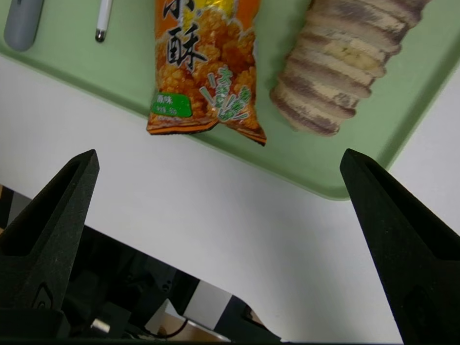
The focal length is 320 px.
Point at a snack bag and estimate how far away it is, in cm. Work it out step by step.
Position in the image: (205, 96)
Edge pixels: (156, 70), (255, 70)
Span in the image = 255 − 156 = 99 px
Actual span ≈ 7.3 cm
Distance = focal length × actual span ÷ span in the image = 320 × 7.3 ÷ 99 = 23.6 cm
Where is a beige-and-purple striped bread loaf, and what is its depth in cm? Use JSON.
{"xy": [356, 26], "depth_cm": 20.0}
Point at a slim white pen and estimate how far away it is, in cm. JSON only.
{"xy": [98, 31], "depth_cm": 27.0}
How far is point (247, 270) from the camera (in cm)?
31.9
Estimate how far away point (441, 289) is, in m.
0.066
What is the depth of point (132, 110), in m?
0.287
